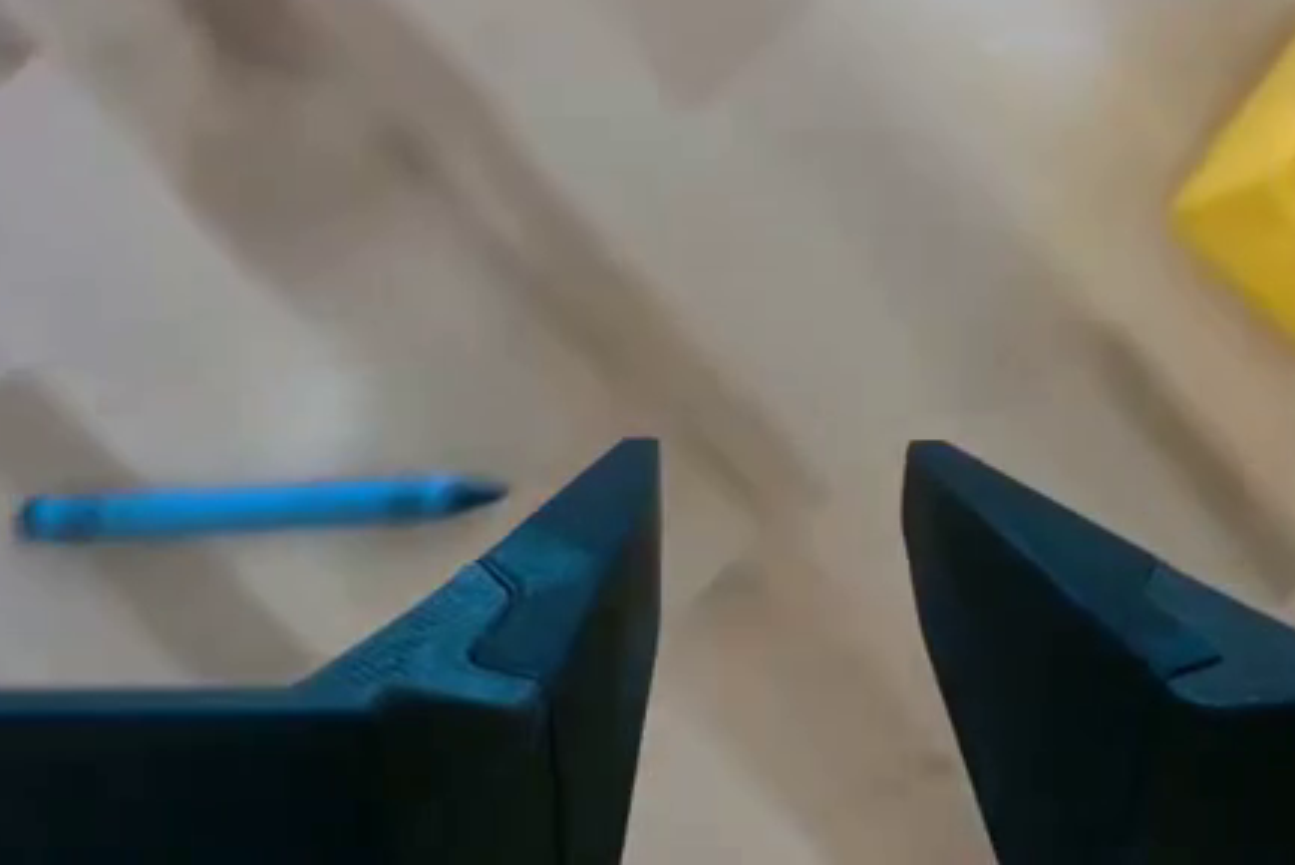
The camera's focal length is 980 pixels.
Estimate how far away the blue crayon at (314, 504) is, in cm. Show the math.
Actual span ≈ 9.1 cm
Endpoints: (18, 521), (502, 494)
Span in the image = √((502 − 18)² + (521 − 494)²) = 485 px
Distance from the camera = focal length × actual span / span in the image = 980 × 9.1 / 485 = 18.4 cm
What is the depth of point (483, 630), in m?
0.064
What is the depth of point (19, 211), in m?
0.191
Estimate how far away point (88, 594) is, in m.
0.192
